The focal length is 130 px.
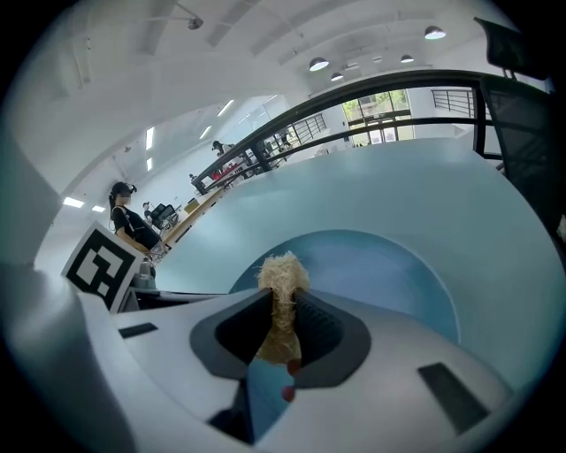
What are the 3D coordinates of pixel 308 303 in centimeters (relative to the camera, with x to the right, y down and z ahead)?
(1.6, 5.3, 7.6)

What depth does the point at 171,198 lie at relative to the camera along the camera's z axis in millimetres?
4420

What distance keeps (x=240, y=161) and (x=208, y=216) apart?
8.716 feet

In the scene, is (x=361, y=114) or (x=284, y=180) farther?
(x=361, y=114)

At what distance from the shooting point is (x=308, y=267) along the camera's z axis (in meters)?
0.176

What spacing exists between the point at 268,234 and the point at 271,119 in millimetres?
802

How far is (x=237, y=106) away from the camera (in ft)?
13.515

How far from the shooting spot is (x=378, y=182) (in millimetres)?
248

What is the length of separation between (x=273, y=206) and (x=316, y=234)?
22.1 centimetres

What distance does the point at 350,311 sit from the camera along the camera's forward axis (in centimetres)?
5.8

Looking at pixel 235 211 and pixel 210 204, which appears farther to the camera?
pixel 210 204

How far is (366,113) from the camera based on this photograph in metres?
3.920

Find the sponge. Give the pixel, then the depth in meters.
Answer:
(283,291), 0.099 meters

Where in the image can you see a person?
(128, 226)

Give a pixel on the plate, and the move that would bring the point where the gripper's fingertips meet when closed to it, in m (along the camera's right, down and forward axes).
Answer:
(389, 274), offset (0.124, 0.007, 0.010)

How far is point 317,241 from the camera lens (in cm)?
18.6

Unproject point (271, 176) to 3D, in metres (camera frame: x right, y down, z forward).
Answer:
(-0.058, -0.224, 0.651)

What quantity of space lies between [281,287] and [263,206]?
341 millimetres

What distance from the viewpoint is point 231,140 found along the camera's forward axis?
5131 millimetres

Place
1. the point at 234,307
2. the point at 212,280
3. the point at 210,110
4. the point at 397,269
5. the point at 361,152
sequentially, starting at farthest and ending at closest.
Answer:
the point at 210,110
the point at 361,152
the point at 212,280
the point at 397,269
the point at 234,307
